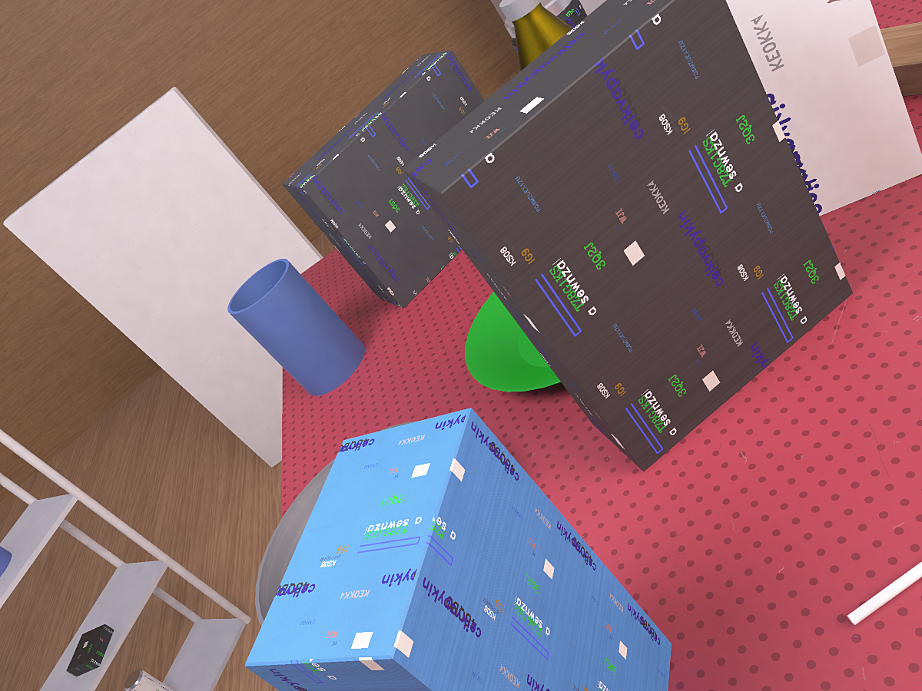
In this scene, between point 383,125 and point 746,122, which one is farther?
point 383,125

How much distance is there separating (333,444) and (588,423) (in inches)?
9.74

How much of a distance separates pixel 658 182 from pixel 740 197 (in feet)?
0.166

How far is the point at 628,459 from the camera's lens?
0.475 m

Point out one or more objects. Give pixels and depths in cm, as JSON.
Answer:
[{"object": "mug", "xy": [297, 327], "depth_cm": 70.8}]

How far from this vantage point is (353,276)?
2.967ft

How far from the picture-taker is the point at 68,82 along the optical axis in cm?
320.4

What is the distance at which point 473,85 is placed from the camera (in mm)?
762

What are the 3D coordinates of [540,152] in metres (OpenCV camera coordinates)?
(0.036, -0.087, 0.367)

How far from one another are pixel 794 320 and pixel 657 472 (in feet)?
0.377

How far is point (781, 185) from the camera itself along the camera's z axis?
0.420 meters

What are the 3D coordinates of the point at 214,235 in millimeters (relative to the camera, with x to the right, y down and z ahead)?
(-636, -285, 2113)

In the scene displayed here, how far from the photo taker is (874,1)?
2.237 feet

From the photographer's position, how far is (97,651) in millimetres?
1743

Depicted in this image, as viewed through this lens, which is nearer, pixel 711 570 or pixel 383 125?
pixel 711 570

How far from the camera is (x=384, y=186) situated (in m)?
0.740

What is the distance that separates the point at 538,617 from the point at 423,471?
0.228 feet

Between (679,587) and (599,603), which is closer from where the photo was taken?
(599,603)
